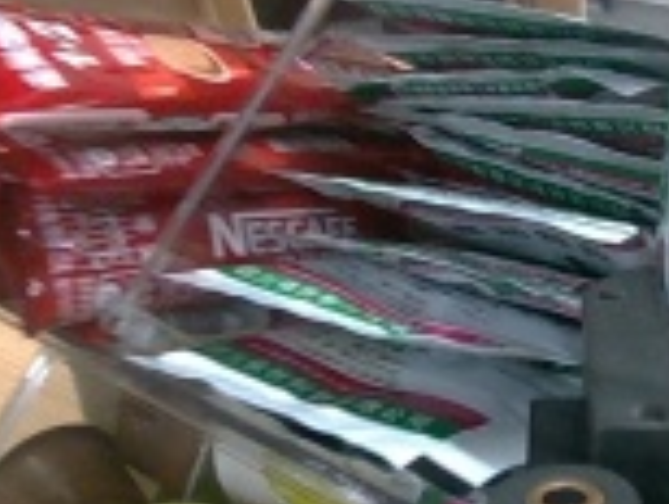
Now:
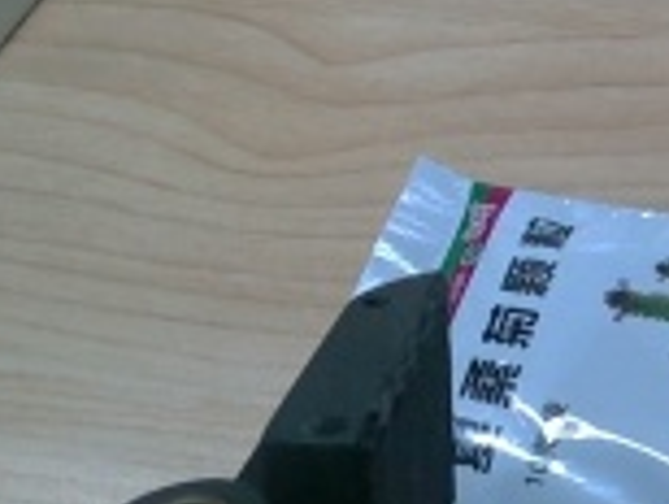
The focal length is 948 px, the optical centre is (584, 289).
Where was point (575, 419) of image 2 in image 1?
out of view
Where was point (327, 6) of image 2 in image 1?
out of view
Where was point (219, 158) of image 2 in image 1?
out of view
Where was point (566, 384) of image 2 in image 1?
out of view
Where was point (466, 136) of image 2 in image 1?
out of view
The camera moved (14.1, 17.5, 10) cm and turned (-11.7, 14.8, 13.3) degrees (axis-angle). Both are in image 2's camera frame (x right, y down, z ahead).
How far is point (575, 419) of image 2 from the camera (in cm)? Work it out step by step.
In image 1: out of view, so can't triangulate
Depth by eye: about 13.1 cm
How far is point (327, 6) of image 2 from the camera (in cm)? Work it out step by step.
In image 1: out of view, so can't triangulate
Depth by eye: about 19.2 cm
